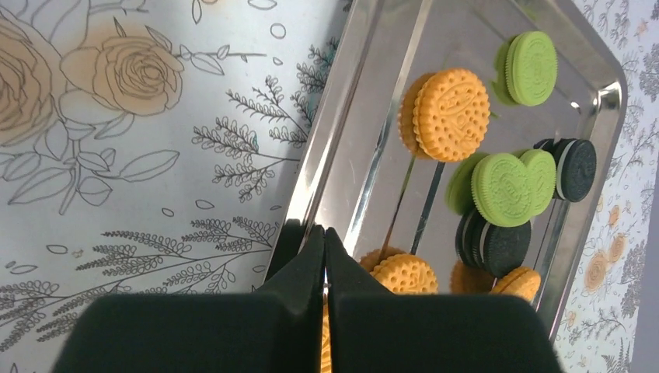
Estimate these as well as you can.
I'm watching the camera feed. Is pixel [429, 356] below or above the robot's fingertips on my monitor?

below

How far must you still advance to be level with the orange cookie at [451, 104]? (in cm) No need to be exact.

7

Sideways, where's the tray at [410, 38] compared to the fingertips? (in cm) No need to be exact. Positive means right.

4

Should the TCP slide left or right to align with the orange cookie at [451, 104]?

right

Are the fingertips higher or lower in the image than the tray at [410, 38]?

lower

